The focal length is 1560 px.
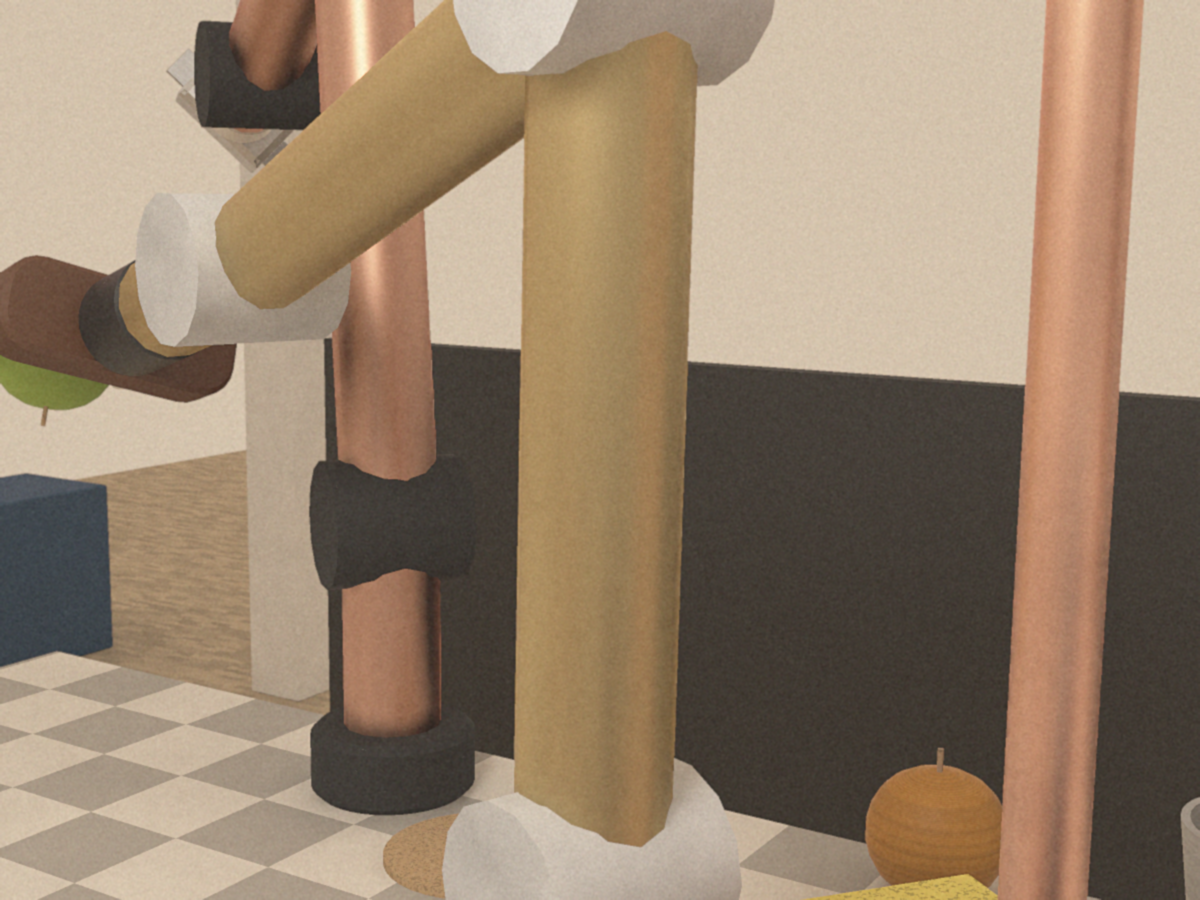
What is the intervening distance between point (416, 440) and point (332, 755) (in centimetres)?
15.9

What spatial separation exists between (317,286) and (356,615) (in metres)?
0.193

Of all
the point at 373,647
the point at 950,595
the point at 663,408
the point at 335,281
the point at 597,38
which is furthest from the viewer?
the point at 950,595

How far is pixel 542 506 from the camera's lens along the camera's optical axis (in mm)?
438

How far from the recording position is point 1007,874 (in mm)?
413

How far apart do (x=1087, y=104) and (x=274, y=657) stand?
3024mm

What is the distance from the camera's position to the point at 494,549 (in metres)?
1.174

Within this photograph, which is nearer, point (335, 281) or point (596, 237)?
point (596, 237)

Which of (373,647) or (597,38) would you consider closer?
(597,38)

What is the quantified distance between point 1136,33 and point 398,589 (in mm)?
473

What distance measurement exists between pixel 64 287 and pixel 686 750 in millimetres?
573

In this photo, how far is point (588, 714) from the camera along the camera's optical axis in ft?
1.449

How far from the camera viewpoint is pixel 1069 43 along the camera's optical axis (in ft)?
1.234

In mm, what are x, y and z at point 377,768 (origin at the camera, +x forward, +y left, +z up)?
(751, 107, -153)

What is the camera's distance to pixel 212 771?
2.672 ft

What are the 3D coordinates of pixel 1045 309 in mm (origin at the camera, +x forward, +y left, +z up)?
(388, -111, 35)

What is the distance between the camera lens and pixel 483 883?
0.460 metres

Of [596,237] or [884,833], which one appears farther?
[884,833]

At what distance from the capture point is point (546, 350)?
1.409 ft

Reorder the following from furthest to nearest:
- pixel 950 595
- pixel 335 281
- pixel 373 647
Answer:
pixel 950 595 → pixel 373 647 → pixel 335 281

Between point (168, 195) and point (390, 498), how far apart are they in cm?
19.0

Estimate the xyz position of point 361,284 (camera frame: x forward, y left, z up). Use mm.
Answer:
(750, 115, 80)

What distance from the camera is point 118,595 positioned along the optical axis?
4086 millimetres
